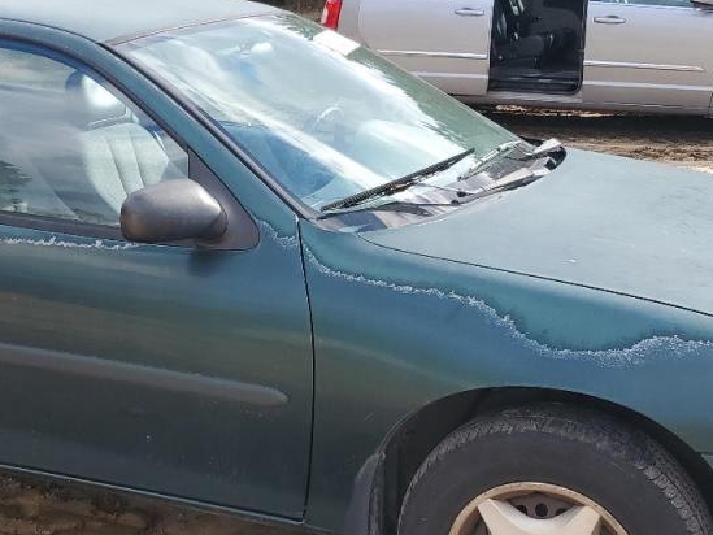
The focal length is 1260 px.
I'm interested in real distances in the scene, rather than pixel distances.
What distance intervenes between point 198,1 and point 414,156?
955 millimetres

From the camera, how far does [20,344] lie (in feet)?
10.9

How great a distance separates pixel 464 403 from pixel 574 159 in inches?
52.9

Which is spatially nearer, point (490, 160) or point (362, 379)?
point (362, 379)

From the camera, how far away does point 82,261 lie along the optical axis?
3226 millimetres

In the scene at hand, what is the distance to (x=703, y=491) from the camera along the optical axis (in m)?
2.87

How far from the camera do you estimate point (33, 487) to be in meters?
4.08

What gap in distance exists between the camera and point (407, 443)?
3.13 m

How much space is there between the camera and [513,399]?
299 cm

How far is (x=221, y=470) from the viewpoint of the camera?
126 inches

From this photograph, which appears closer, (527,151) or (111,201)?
(111,201)

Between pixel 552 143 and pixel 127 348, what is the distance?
71.4 inches

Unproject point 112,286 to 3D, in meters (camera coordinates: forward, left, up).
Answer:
(3.18, 0.62, -0.05)

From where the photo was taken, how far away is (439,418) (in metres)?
3.10

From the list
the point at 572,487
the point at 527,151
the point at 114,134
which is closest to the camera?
the point at 572,487

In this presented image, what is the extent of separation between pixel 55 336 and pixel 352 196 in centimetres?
86

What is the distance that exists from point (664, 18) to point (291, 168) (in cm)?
864

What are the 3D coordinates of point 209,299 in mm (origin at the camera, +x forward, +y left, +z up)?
(3089, 362, -78)

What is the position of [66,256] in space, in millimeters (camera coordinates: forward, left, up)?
(3248, 756, 29)

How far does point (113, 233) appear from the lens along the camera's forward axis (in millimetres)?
3226

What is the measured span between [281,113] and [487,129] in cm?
92

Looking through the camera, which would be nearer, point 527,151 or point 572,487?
point 572,487

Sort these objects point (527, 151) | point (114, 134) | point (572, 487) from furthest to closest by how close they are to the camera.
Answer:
point (527, 151)
point (114, 134)
point (572, 487)
